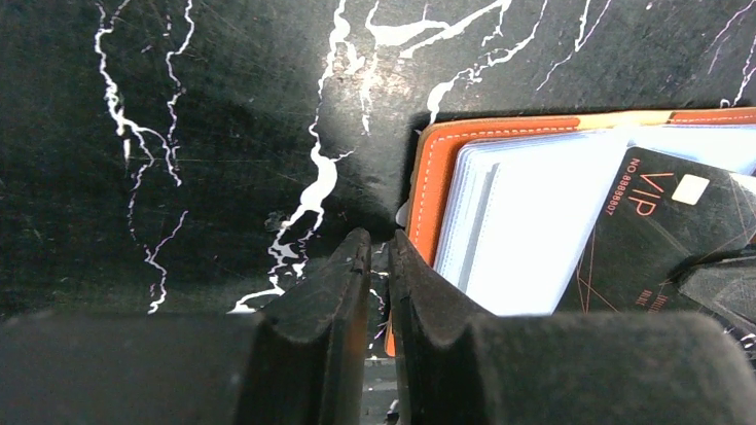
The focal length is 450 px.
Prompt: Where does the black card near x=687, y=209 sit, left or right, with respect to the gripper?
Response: right

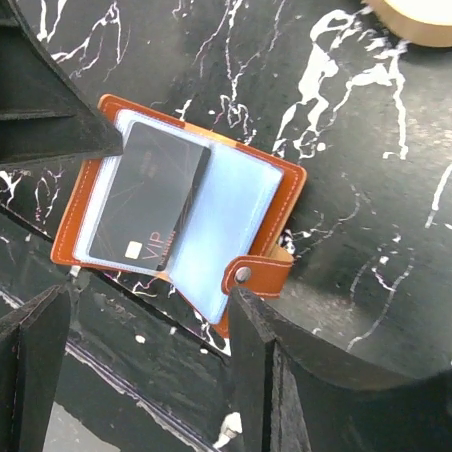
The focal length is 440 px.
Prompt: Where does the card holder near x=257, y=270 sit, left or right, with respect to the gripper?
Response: right

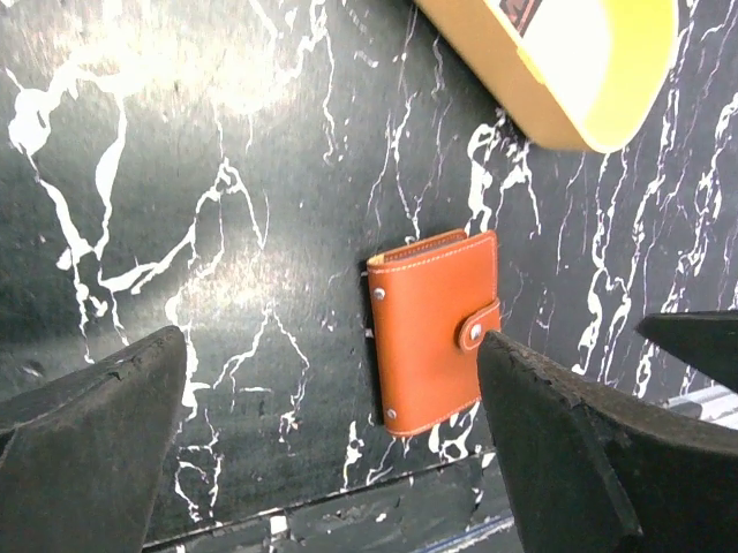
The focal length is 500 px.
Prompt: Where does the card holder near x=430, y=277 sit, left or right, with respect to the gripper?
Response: right

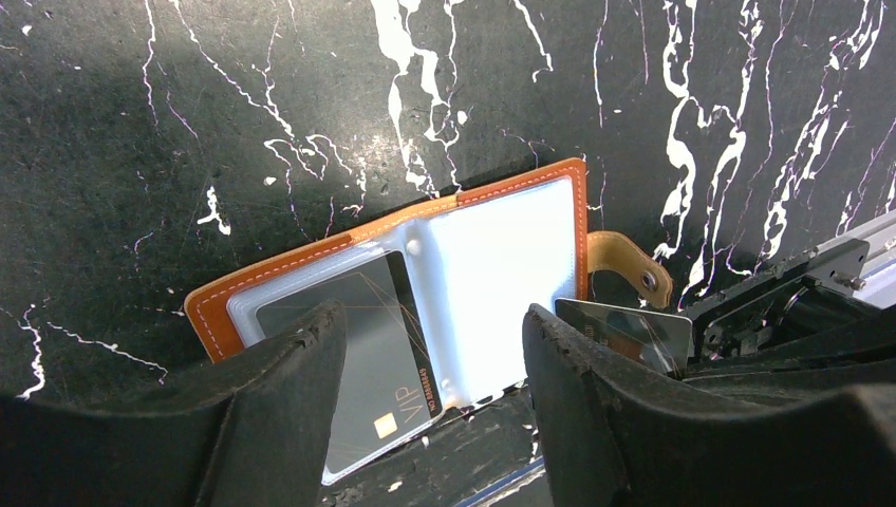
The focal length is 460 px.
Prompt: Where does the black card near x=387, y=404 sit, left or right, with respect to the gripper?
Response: left

